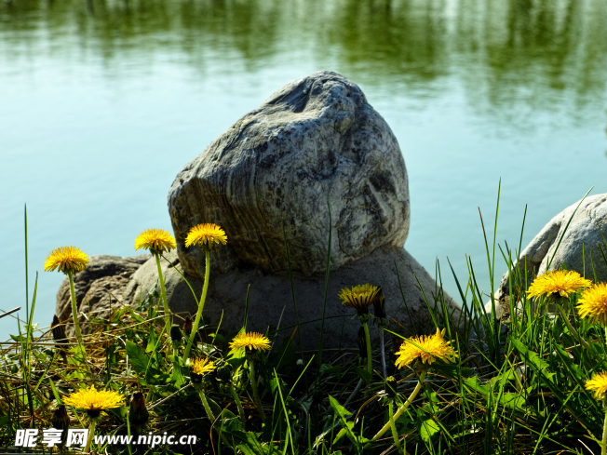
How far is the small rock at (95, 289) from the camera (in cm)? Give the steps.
Edge pixels: (54, 327), (144, 254)
Actual size ≈ 12.6 cm
Size in pixels = √((144 - 54)² + (327 - 254)²) = 116 px
Focal length ≈ 1540 px
Depth = focal length · actual size / size in pixels = 1540 · 12.6 / 116 = 167.3 cm
